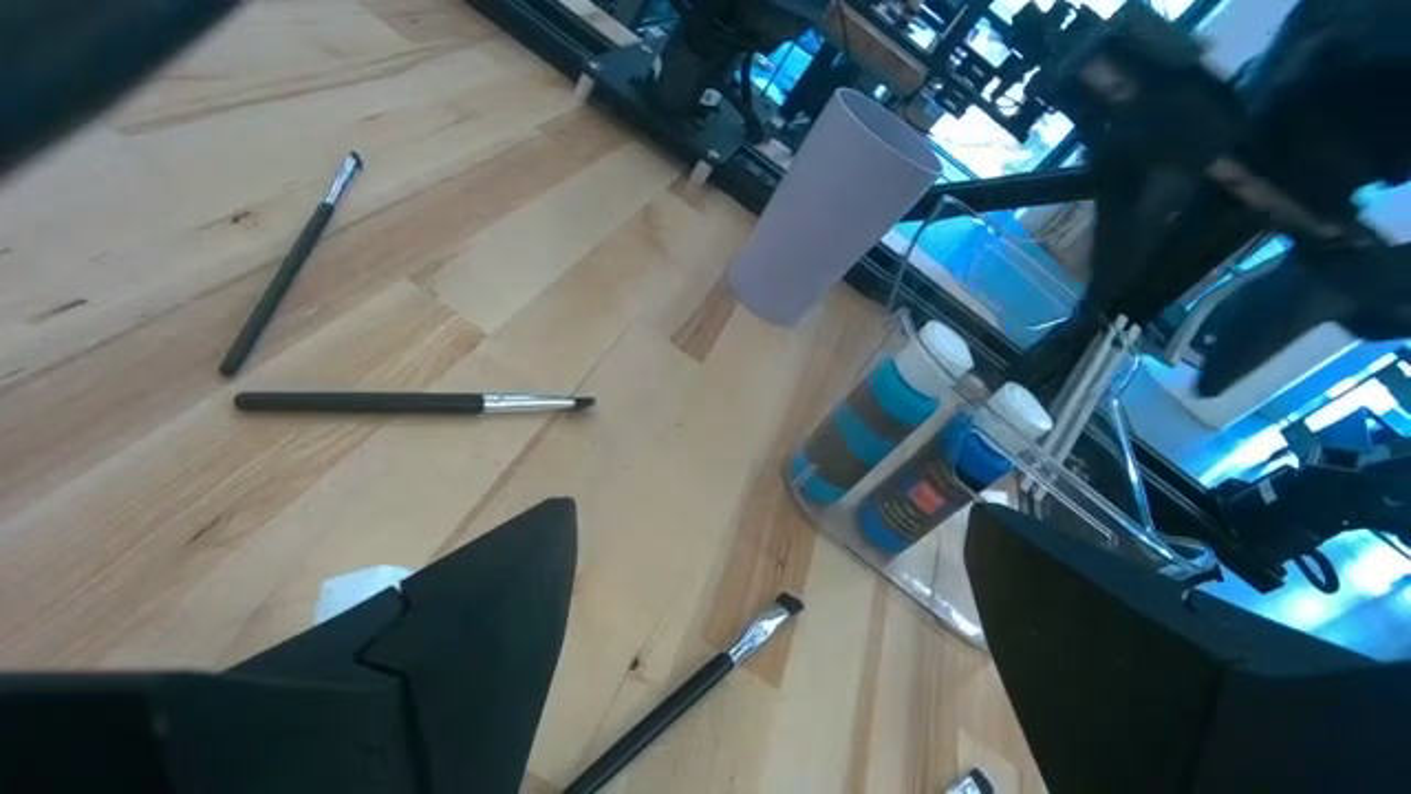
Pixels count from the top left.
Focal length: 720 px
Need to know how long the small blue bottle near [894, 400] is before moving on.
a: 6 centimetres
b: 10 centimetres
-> b
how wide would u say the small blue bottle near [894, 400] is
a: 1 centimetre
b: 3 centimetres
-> b
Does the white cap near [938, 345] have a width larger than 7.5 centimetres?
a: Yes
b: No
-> b
